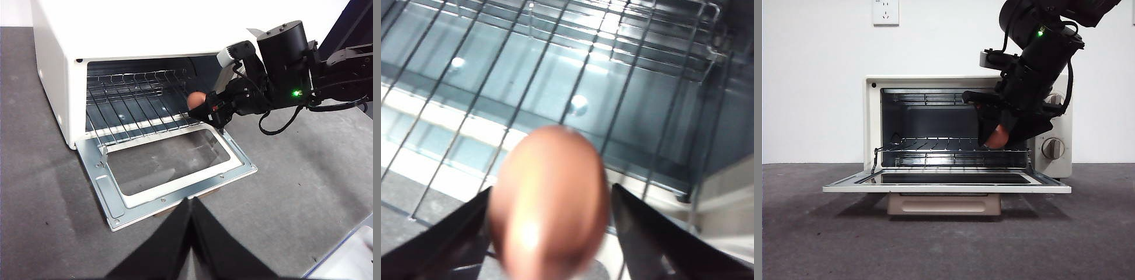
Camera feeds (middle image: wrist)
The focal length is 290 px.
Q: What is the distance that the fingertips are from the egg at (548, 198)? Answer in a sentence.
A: The distance from the fingertips to the egg at (548, 198) is 0.04 m.
